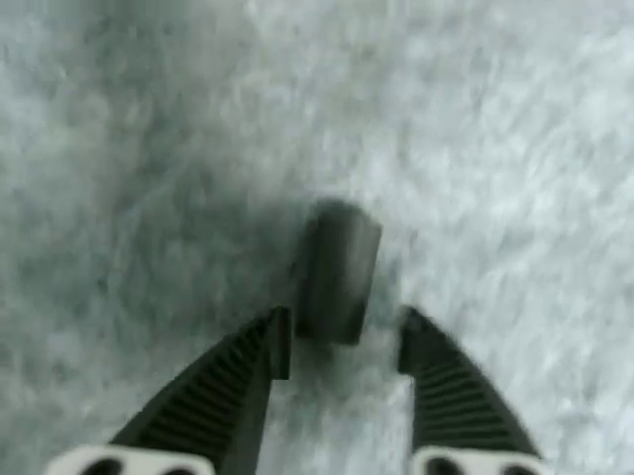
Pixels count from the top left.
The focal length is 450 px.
Measured from the camera, the surface at x=335, y=241 is 122 mm away.
Going straight from the surface at x=551, y=334 to the surface at x=288, y=326 covers 77 mm.
The real-world distance between the surface at x=393, y=257 and the surface at x=333, y=73 is approximately 58 mm.
The image puts the surface at x=288, y=326 at a depth of 124 mm.
In camera coordinates, the surface at x=551, y=334 has a depth of 132 mm.
Judging by eye, the surface at x=393, y=257 is 131 mm from the camera.
Along the camera's viewing axis, the surface at x=292, y=174 is 131 mm out.
